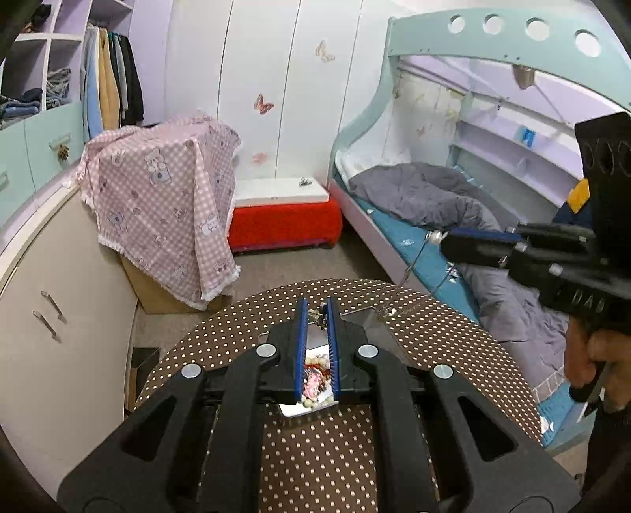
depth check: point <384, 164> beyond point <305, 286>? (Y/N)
Y

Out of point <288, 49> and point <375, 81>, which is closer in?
point <288, 49>

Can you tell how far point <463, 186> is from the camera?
1.34 m

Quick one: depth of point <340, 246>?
1.68 m

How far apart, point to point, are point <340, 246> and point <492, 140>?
1.48 m

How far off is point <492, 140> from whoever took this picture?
1.40 m

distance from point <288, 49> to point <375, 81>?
0.61 m

